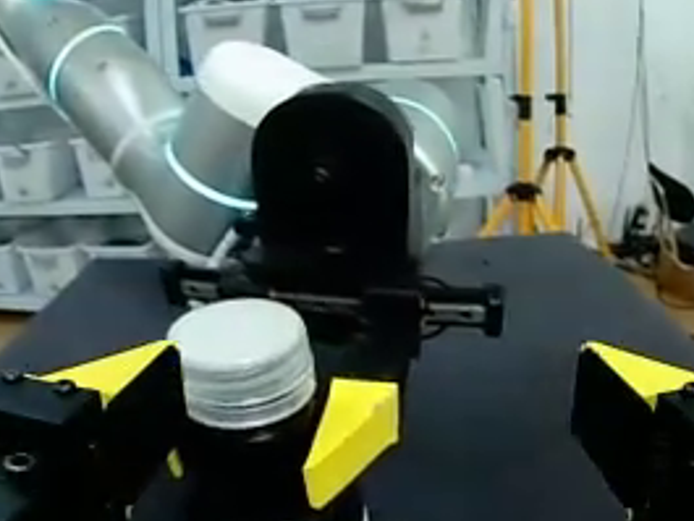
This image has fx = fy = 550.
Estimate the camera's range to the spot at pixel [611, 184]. 2323 millimeters.
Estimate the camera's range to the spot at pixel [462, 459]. 354 millimeters.
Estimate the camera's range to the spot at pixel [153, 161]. 405 millimeters.
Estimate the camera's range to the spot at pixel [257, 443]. 138 millimeters.
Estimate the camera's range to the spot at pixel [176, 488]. 345 millimeters.
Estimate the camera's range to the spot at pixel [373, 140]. 208 millimeters.
